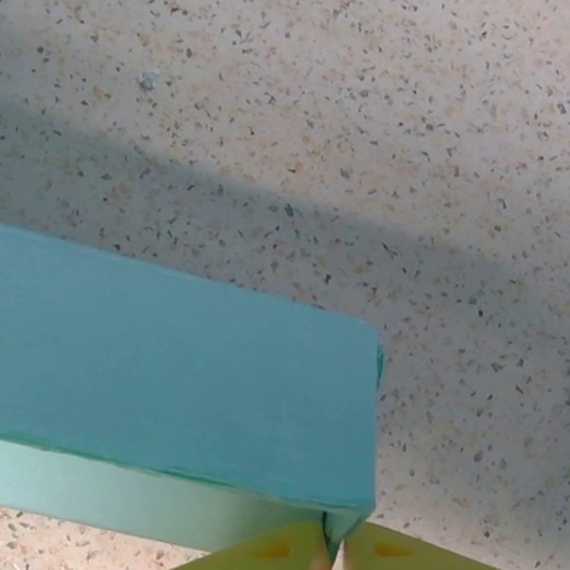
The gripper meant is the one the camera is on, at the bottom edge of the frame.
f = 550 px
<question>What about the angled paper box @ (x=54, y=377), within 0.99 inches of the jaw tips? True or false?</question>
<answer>False.</answer>
